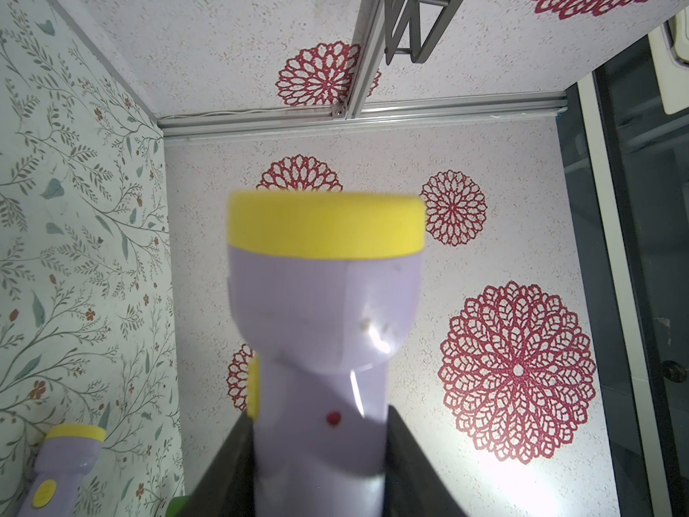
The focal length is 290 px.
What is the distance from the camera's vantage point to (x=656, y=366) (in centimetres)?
170.7

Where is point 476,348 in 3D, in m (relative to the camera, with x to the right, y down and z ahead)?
(0.306, 0.199, 0.706)

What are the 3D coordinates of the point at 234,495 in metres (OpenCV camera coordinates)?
(-0.027, 0.054, 0.069)

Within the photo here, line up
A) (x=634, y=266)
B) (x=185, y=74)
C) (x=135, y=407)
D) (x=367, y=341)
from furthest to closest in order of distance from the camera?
(x=634, y=266) > (x=185, y=74) > (x=135, y=407) > (x=367, y=341)

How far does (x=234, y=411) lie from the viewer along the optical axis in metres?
0.602

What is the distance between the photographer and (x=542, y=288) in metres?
0.743

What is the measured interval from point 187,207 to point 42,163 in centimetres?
35.6

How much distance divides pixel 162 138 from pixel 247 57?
0.752 ft

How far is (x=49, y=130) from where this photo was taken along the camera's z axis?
0.272 metres

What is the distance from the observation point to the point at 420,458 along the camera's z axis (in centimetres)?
7.4

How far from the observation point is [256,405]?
0.237 feet

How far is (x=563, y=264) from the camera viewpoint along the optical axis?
0.756 metres

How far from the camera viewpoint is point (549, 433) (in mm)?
722

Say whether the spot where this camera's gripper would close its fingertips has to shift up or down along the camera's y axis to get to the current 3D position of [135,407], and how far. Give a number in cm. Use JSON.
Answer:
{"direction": "down", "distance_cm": 14.0}

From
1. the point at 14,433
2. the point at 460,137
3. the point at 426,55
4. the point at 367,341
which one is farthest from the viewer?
the point at 460,137

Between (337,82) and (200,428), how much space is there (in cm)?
71.8

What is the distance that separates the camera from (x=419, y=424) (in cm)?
67.2

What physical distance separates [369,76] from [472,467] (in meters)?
0.806

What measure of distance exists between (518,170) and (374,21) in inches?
20.62

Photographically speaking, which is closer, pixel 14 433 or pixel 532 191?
pixel 14 433

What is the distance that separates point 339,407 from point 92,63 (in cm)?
51.7

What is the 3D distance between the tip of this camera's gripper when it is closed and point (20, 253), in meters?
0.308

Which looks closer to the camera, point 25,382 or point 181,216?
point 25,382

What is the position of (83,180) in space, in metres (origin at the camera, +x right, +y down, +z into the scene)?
(-0.303, -0.085, 0.313)

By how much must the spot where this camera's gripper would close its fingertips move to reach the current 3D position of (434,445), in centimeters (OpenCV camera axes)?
(20.7, 34.6, 58.0)

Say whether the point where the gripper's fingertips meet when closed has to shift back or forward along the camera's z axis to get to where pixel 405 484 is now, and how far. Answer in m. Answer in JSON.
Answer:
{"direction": "back", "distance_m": 0.023}

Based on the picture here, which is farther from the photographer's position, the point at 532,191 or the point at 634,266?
the point at 634,266
